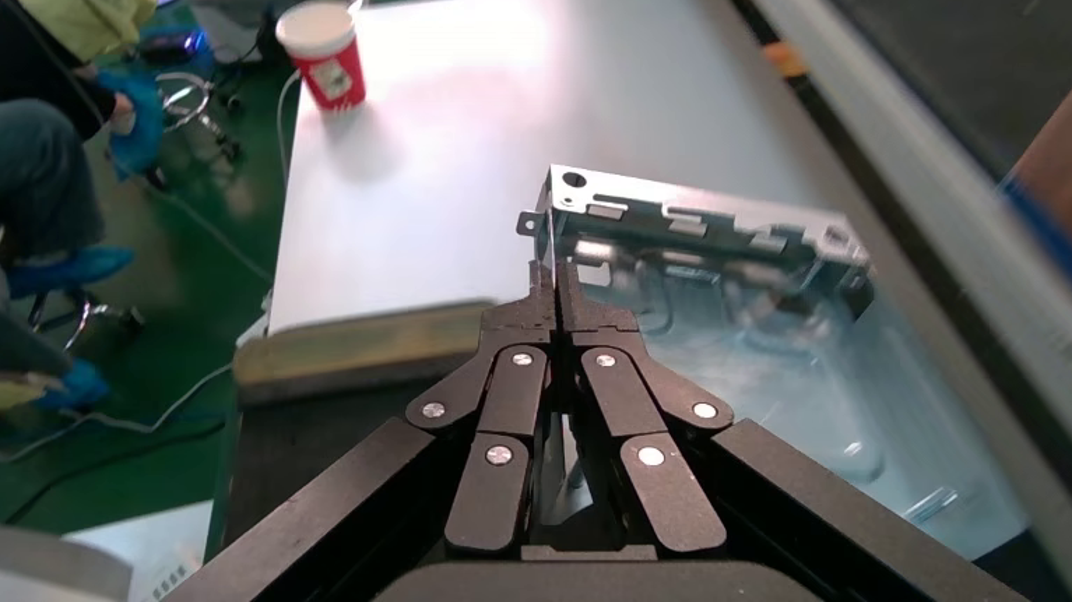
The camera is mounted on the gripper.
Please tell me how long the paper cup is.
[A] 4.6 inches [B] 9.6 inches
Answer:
A
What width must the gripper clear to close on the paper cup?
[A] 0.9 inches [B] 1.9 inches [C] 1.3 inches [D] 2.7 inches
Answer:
D
